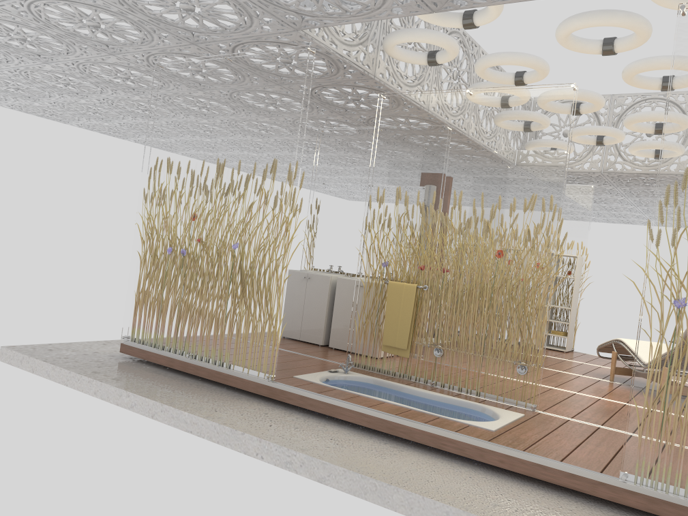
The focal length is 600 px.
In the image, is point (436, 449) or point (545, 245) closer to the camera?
point (436, 449)

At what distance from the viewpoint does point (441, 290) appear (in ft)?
17.2

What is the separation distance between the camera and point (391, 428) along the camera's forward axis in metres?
4.06

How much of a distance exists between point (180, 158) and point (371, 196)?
5.82 ft

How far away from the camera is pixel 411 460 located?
3718 mm

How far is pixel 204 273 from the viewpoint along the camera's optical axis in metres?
5.09

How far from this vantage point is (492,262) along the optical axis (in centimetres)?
503

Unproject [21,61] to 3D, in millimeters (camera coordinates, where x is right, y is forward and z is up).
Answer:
(-3690, 6925, 2254)

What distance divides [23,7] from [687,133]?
16.9ft

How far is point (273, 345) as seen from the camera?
4.65 meters

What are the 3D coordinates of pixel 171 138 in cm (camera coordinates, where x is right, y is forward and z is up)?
(-155, 543, 107)

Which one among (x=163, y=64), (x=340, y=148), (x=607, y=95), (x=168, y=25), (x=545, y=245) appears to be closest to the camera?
(x=545, y=245)

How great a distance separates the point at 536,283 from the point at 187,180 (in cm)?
306

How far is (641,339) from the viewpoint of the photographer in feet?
10.7

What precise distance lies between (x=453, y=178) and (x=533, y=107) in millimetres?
864

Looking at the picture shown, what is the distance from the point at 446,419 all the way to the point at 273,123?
259cm

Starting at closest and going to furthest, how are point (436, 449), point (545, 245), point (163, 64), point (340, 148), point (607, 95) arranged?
point (436, 449) → point (545, 245) → point (163, 64) → point (340, 148) → point (607, 95)

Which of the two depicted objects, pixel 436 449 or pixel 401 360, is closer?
pixel 436 449

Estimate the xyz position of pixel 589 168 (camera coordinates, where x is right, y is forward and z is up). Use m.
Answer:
(3.86, 9.49, 1.41)

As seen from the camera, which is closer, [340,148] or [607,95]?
[340,148]

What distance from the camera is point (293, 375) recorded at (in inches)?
196

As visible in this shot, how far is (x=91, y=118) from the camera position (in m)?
10.1

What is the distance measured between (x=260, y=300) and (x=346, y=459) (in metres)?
1.58
